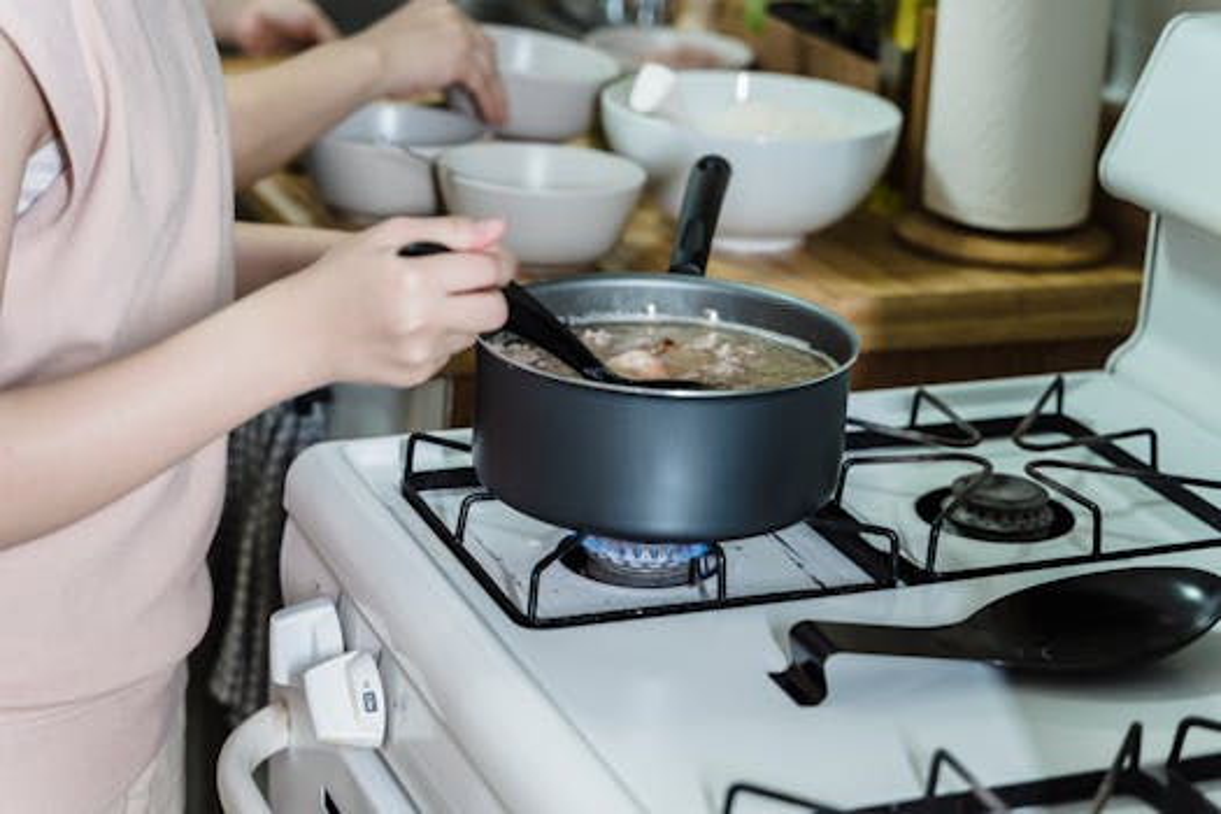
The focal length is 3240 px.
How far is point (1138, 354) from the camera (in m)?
1.918
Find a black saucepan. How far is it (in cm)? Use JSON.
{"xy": [666, 431], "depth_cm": 156.9}
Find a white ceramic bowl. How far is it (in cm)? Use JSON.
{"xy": [761, 147], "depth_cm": 216.1}
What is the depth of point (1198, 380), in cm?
187.2
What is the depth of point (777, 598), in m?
1.624
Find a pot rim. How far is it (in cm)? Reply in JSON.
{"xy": [687, 282], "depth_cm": 173.4}
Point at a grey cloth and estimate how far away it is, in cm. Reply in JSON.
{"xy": [254, 550], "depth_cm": 232.5}
